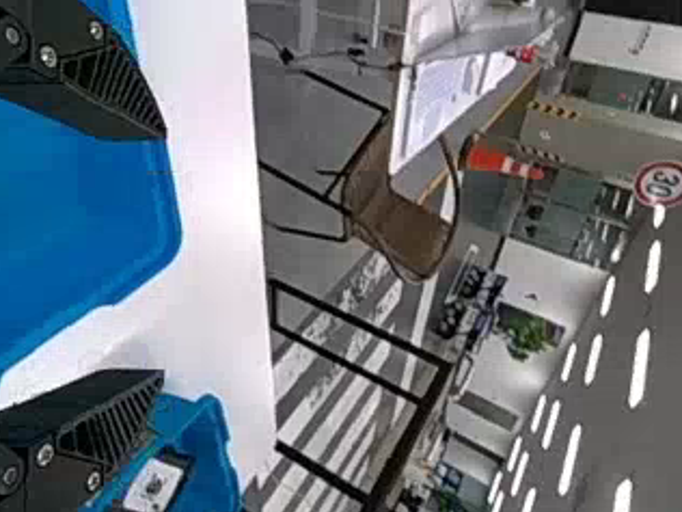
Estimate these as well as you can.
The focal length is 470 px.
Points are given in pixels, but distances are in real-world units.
Between point [652, 102] and point [268, 355], what's the distance? Round it. Don't use digits. -> One thousand seven centimetres
Looking at this photo, what's the depth of point [674, 480]? Round it. Don't use digits. -> Three hundred ninety-five centimetres
From the camera's point of view, is point [650, 487] more than 600 centimetres away? Return a boolean. -> False
What's the z-distance of point [596, 424] from the camera? Round it. Don't use digits. -> Six hundred eighty centimetres
Does point [275, 35] or point [652, 102] sit farther from the camera? -> Point [652, 102]
I need to know which of point [223, 124] and point [268, 355] is farther from the camera. -> Point [268, 355]
I need the actual distance from point [650, 487] to point [596, 424], not the on-screen one. Round it. Don't use digits. -> Two hundred sixty-two centimetres
